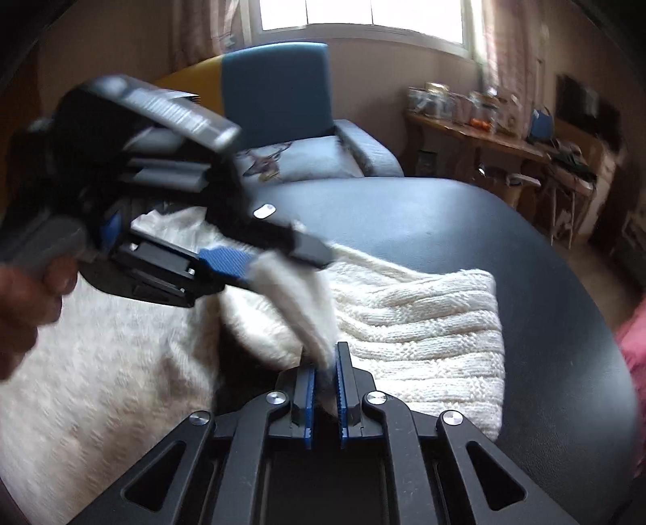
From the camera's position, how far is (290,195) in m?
0.365

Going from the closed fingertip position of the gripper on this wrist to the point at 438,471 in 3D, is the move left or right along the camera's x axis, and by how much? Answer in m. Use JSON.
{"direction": "right", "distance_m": 0.033}

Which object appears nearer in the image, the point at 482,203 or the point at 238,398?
the point at 238,398

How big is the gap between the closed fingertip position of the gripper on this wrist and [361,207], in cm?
24.2

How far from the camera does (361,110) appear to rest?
3.130 feet

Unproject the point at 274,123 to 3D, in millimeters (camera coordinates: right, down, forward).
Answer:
(-166, -554, 739)

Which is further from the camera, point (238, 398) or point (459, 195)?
point (459, 195)

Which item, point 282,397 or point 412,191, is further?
point 412,191

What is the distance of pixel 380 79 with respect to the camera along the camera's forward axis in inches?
33.71

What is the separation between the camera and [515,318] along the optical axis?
0.590 ft

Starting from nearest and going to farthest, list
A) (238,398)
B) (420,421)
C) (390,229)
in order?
(420,421)
(238,398)
(390,229)

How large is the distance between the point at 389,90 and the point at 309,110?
1.643ft

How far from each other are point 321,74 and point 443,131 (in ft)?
1.624

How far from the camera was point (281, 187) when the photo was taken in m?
0.391

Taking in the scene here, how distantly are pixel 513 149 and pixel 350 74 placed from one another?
0.769m

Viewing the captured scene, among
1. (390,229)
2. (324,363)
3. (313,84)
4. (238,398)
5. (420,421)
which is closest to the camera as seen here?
(420,421)

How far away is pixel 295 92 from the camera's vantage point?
689 mm

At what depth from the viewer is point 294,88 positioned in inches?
26.79

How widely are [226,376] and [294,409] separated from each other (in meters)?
0.108

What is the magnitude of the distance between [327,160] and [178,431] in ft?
2.355

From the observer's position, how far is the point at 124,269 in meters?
0.097

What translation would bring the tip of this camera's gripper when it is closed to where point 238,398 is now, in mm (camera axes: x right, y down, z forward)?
(-58, 44, 19)

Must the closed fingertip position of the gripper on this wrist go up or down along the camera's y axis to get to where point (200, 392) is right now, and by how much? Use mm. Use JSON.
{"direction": "down", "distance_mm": 41}

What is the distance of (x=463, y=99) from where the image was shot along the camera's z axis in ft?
2.240

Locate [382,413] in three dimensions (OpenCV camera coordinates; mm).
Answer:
(19, 41, 67)

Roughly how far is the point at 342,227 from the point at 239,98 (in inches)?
29.86

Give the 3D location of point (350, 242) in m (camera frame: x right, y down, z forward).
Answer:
(0.032, -0.042, 0.270)
